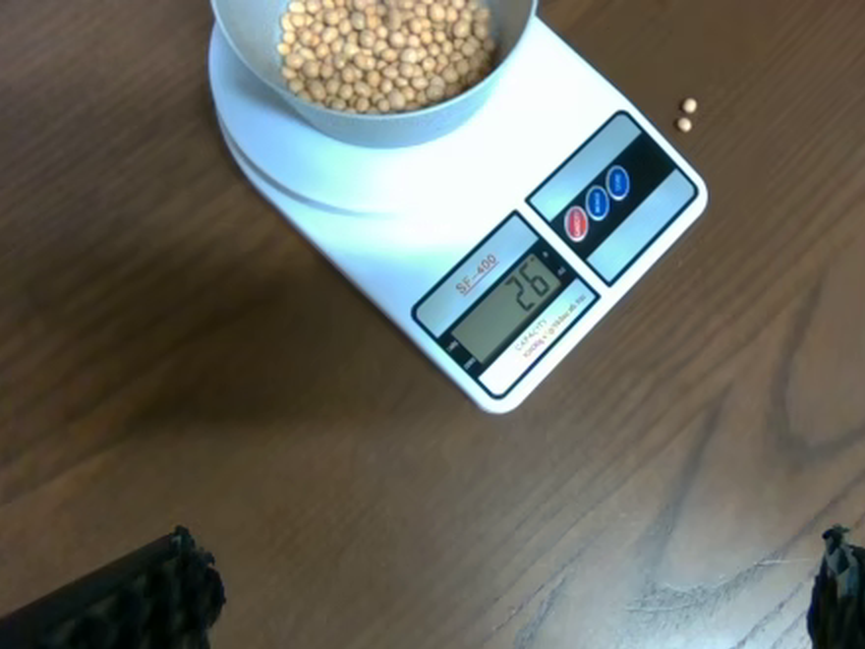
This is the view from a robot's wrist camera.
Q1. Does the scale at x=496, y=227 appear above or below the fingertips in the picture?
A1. above

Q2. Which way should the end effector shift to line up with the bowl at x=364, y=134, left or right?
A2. left

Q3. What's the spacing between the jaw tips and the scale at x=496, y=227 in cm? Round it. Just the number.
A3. 21

